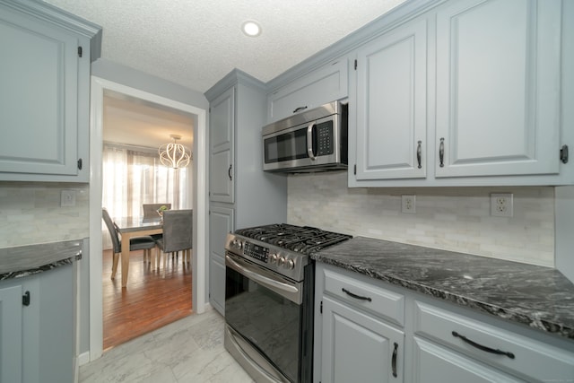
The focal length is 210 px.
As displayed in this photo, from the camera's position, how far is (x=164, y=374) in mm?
1477

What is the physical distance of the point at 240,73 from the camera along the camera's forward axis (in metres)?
1.81

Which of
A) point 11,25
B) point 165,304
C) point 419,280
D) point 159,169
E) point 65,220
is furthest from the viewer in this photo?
point 159,169

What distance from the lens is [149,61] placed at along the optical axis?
1.70m

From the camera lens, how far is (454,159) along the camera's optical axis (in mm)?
1008

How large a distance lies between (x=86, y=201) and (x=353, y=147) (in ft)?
6.62

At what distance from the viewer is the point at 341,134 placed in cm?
140

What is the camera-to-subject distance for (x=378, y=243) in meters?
1.44

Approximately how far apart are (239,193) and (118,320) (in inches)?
69.5

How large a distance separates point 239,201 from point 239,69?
3.74 feet

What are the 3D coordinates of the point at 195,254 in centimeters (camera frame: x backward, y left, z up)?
(-223, 98, -67)

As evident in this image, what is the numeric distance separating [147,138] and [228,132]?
3.27 meters

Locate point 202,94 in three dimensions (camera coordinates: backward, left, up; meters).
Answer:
(-2.23, 0.91, 1.04)

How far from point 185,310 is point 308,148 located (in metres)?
2.17

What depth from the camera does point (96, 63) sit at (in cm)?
163

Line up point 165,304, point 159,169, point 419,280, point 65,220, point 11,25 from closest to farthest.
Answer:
point 419,280 < point 11,25 < point 65,220 < point 165,304 < point 159,169

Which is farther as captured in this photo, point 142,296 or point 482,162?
point 142,296

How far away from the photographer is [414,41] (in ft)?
3.65

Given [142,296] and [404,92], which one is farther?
[142,296]

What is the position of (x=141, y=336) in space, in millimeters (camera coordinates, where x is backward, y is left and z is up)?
(-1845, 1294, -1290)

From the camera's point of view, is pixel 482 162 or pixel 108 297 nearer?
pixel 482 162

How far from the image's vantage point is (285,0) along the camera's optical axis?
44.4 inches

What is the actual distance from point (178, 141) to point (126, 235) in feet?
7.66
